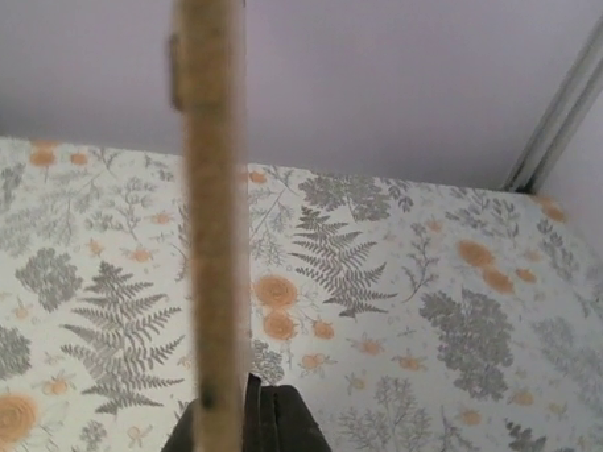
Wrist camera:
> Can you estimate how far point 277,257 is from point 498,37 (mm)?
360 mm
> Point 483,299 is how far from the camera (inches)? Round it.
23 in
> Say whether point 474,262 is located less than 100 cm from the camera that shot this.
Yes
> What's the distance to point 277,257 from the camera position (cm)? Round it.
56 cm
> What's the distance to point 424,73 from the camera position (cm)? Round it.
69 cm
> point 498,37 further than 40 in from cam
No
